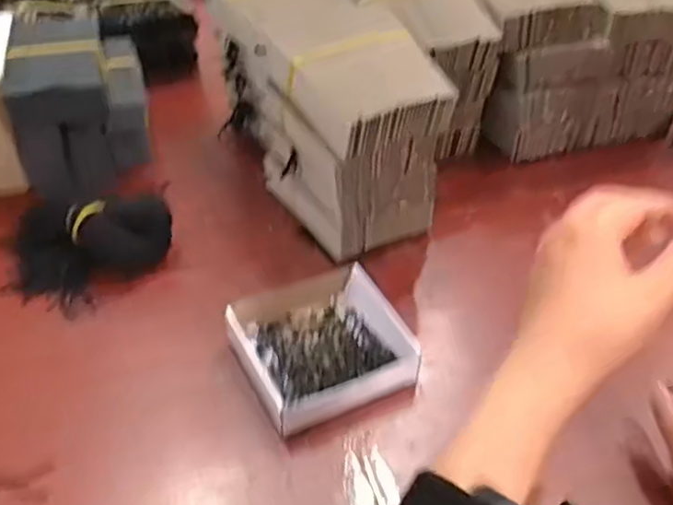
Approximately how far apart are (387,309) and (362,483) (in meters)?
0.126

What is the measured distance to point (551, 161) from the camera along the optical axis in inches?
26.83

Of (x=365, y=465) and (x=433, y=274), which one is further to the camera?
(x=433, y=274)

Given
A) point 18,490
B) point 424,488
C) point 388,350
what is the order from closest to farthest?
point 424,488, point 18,490, point 388,350

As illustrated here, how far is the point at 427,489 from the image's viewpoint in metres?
0.267

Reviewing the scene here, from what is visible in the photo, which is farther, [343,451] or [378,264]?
[378,264]

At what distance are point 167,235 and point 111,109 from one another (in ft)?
0.483

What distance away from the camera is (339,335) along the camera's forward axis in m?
0.471

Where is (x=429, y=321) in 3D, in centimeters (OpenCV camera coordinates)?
(7.1, 5.4, 48.6)

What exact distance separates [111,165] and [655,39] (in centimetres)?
52.1

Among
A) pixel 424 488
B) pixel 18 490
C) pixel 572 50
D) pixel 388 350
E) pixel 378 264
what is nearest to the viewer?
pixel 424 488

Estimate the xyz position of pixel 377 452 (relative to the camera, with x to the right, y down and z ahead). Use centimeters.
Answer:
(2.7, 12.6, 39.6)

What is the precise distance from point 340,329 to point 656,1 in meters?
0.425

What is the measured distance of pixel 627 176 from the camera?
701mm

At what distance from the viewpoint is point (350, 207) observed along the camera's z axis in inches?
19.84

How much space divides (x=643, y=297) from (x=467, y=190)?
0.353m

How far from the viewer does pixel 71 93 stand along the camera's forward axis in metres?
0.571

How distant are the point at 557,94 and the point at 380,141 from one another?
242 millimetres

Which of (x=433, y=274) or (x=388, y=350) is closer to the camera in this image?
(x=388, y=350)

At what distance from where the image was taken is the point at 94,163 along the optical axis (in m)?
0.610

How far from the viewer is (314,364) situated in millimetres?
448

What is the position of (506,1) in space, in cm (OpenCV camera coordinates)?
(15.2, -21.9, 59.4)

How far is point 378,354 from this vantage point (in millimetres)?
452
